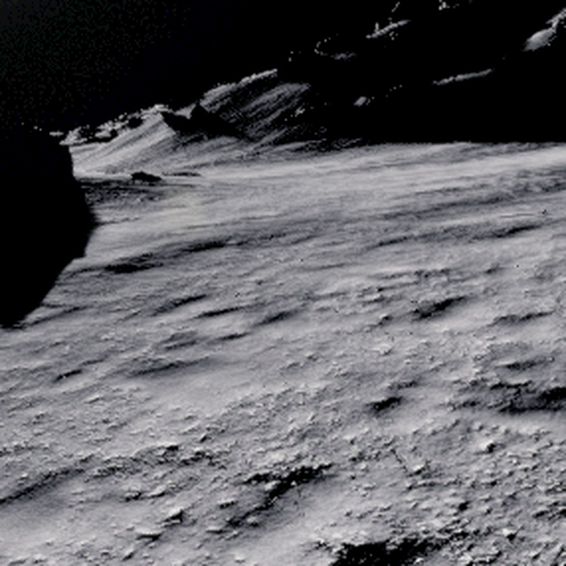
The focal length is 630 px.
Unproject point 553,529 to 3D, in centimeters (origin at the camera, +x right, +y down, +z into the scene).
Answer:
(158, 145, 364)

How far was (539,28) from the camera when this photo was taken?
6089 centimetres

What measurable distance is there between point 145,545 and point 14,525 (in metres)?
1.19

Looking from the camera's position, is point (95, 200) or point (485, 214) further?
point (95, 200)

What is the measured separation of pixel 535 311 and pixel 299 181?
2129 cm

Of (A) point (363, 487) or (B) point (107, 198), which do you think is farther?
(B) point (107, 198)

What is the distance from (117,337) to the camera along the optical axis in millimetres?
8754

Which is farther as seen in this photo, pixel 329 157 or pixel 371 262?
pixel 329 157

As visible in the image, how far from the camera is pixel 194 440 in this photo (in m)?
5.41

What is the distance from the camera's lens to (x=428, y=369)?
6107mm

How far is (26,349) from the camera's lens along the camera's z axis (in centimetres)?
891

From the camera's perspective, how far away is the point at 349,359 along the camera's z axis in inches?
262

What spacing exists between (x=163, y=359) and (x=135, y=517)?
330 cm

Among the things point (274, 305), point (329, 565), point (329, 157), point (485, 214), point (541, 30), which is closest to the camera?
point (329, 565)

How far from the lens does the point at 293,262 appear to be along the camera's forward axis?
37.4 ft

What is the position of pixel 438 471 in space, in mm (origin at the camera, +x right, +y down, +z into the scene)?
(1088, 1339, 4391)

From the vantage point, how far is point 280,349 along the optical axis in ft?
23.8

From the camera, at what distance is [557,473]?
416 centimetres

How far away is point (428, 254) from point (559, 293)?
10.1 ft

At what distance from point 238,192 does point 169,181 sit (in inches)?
275

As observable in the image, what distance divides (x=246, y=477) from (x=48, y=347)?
5179 mm

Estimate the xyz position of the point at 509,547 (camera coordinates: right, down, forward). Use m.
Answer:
(1.29, 1.52, 3.55)

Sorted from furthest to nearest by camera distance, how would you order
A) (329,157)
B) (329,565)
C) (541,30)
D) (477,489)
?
(541,30) → (329,157) → (477,489) → (329,565)
